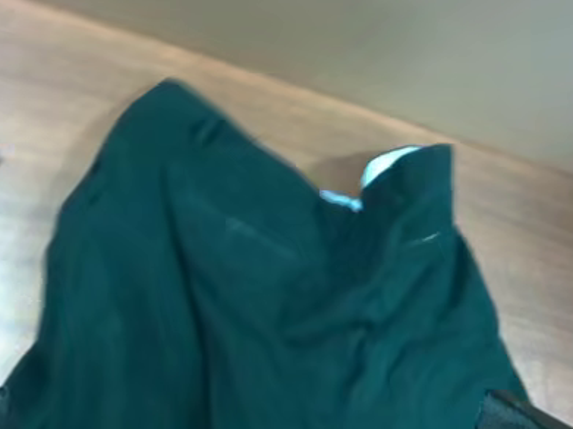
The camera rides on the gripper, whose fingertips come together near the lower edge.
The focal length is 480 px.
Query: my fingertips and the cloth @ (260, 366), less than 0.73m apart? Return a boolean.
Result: True
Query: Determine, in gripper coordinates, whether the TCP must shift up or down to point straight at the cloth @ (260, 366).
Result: Down
